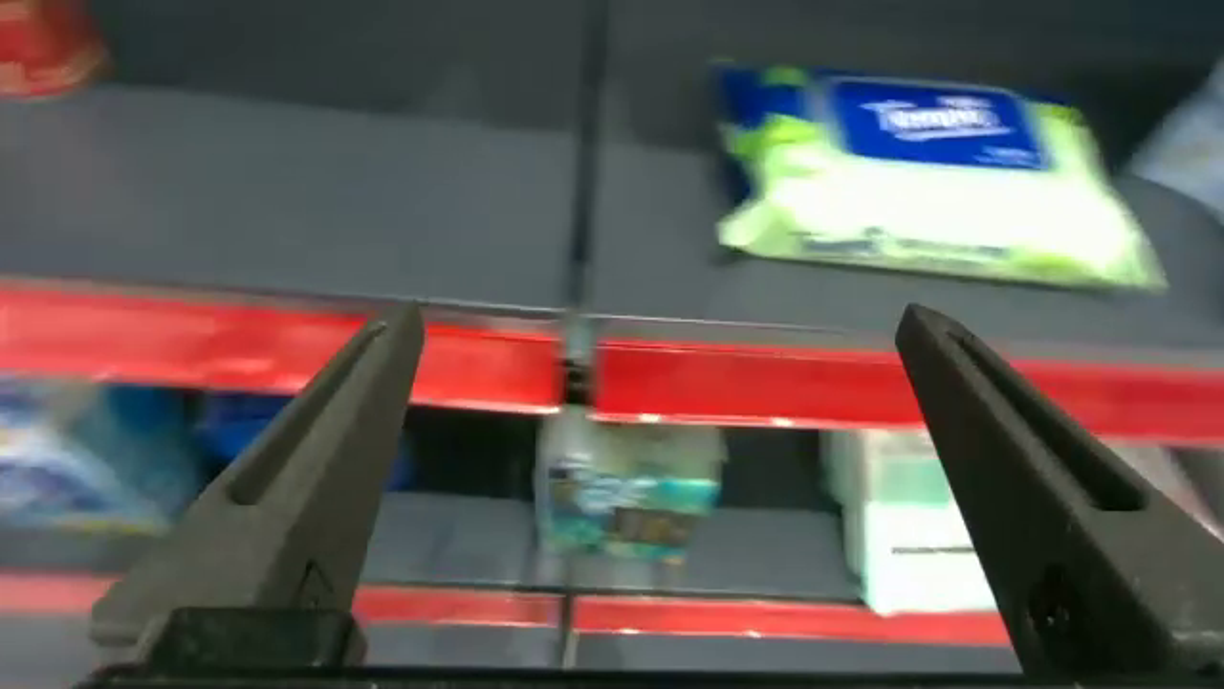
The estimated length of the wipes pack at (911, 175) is 180 mm.
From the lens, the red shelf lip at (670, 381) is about 275 mm away.
